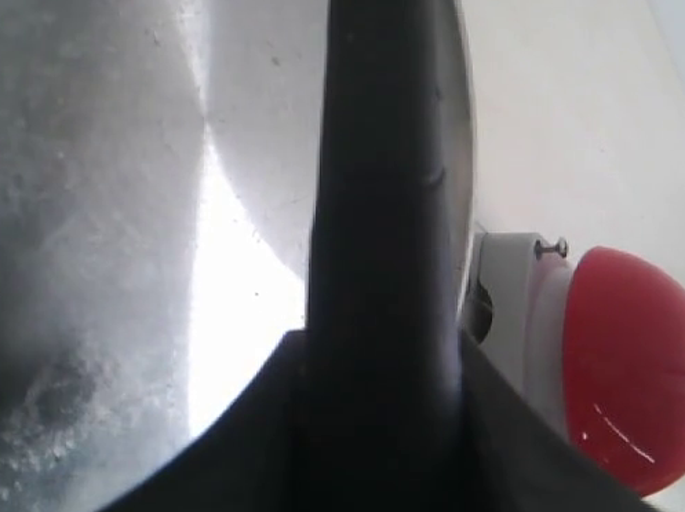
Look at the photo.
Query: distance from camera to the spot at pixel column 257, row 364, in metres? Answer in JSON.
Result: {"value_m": 0.156}
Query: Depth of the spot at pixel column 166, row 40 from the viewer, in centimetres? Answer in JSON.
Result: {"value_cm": 13.1}
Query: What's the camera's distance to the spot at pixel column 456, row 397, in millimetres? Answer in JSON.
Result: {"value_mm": 82}
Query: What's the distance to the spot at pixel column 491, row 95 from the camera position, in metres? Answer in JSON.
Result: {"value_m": 0.264}
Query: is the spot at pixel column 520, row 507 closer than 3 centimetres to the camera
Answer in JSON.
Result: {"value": false}
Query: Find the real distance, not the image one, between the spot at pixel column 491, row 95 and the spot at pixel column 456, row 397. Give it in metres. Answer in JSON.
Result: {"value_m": 0.204}
